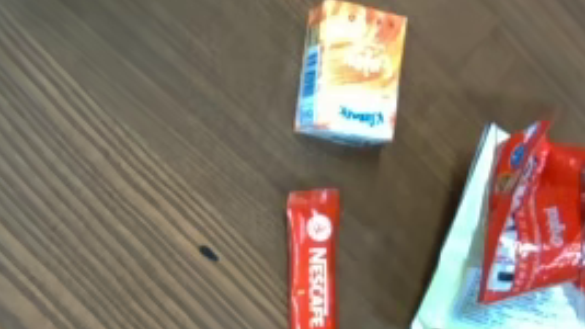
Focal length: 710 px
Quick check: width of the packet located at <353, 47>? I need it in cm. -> ~5.4 centimetres
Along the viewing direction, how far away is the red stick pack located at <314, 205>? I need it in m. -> ~0.414 metres
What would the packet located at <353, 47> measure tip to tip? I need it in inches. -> ~3.0 inches
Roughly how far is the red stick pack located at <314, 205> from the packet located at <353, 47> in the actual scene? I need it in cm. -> ~9.1 centimetres
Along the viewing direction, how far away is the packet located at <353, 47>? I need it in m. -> ~0.398 metres
